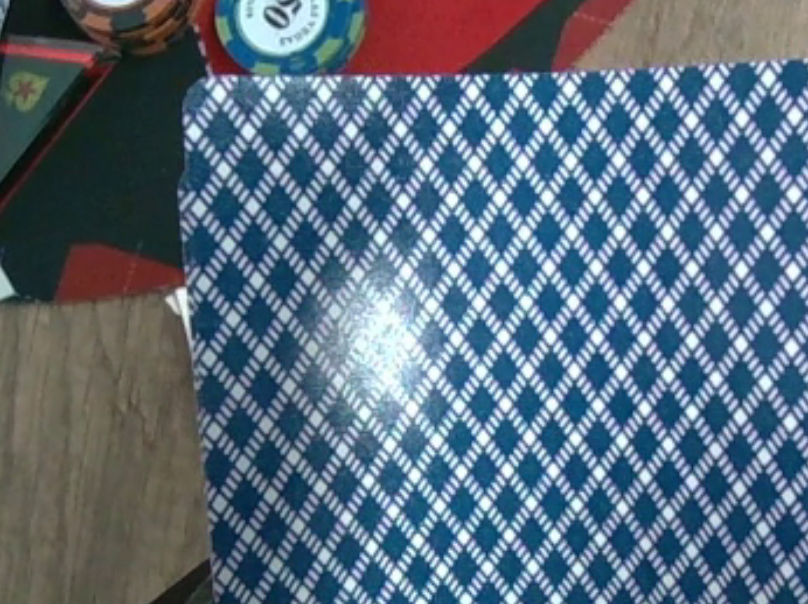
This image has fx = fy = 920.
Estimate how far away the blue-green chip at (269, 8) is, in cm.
26.6
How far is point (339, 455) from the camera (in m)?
0.074
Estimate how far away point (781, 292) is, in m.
0.071
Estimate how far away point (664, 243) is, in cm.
7.1
